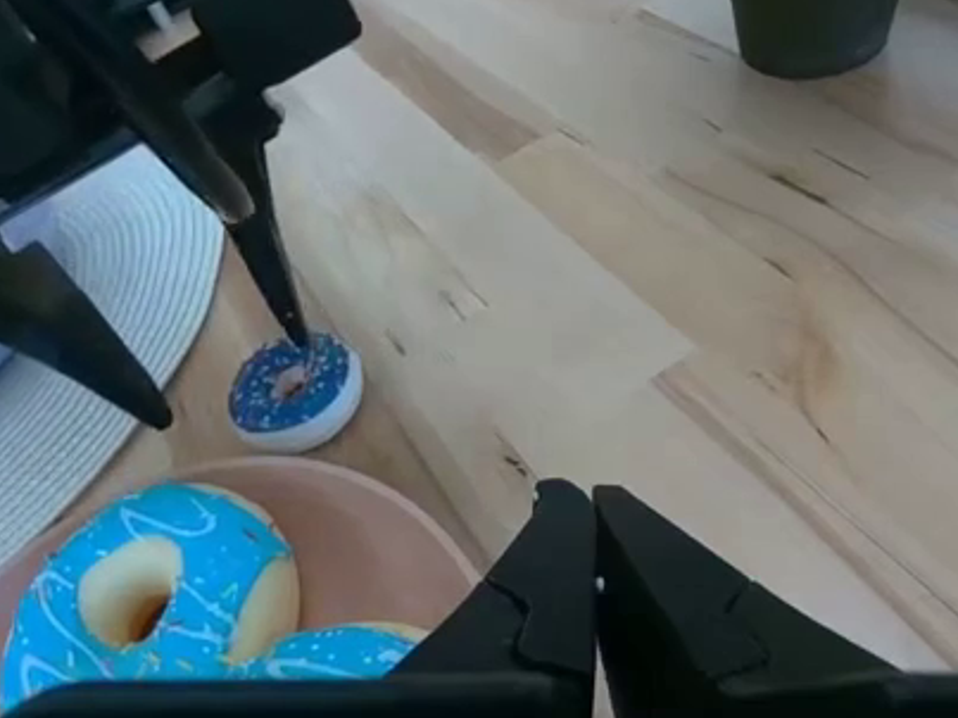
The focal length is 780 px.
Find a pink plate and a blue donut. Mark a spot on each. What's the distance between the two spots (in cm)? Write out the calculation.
Pink plate: at (383, 567), depth ≈ 21.7 cm
Blue donut: at (162, 597), depth ≈ 21.1 cm
Difference across the image ≈ 6.0 cm
Depth difference = 21.7 - 21.1 = 0.6 cm
Total distance = √(difference across the image² + depth difference²) = √(6.0² + 0.6²) = 6.0 cm
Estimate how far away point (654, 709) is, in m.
0.07
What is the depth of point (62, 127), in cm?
16.5
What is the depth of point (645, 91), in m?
0.36
